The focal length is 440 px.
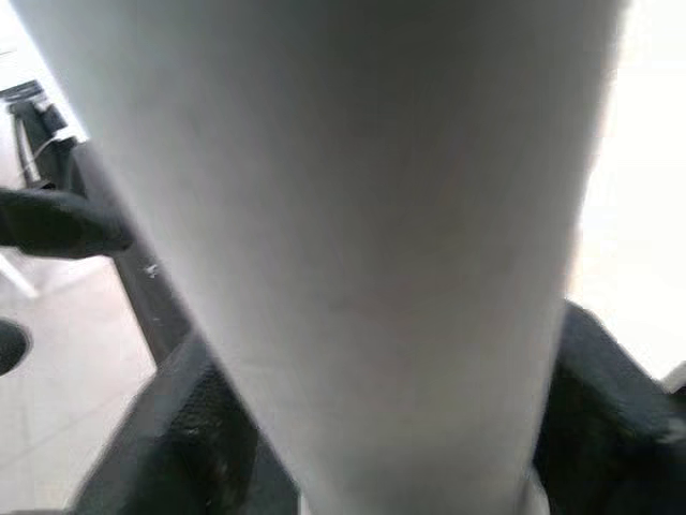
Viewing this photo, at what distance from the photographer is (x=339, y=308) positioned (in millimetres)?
50

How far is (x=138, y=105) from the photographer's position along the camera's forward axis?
0.041 meters

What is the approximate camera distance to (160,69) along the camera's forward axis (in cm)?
3.8

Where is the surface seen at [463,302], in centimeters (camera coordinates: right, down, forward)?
(1.3, 0.6, 4.9)

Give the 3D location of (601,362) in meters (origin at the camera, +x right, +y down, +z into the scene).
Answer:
(0.037, 0.016, 0.061)

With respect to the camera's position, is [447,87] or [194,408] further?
[194,408]

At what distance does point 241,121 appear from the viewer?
4.0 cm

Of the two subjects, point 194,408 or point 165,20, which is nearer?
point 165,20

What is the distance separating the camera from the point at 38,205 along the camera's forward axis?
16.4cm

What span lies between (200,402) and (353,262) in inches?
1.26

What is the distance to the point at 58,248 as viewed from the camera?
0.178 metres

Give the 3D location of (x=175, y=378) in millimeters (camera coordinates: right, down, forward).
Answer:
(-24, 18, 62)

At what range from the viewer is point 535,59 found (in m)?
0.037

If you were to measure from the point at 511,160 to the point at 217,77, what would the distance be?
2.8 cm

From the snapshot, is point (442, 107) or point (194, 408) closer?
point (442, 107)

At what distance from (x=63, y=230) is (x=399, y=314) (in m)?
0.173

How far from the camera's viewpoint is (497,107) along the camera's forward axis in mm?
39

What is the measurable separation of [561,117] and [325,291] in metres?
0.029

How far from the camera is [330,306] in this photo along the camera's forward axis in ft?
0.163
